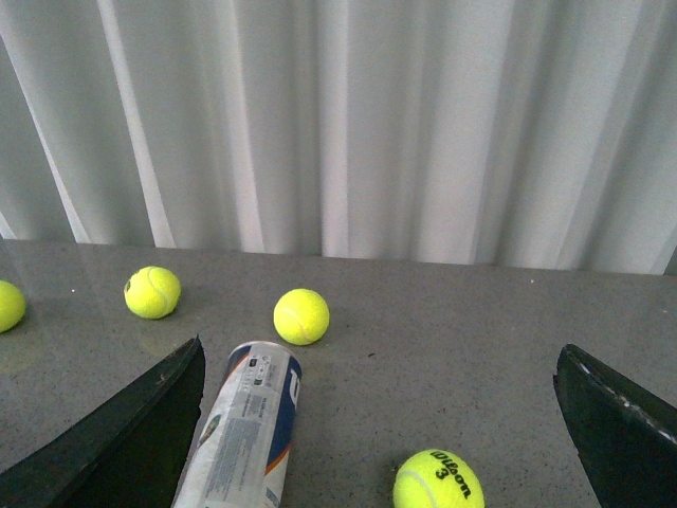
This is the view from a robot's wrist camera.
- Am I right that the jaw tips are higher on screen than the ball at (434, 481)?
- Yes.
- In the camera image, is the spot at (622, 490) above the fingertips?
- No.
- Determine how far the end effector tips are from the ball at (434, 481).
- 26 centimeters from the fingertips.
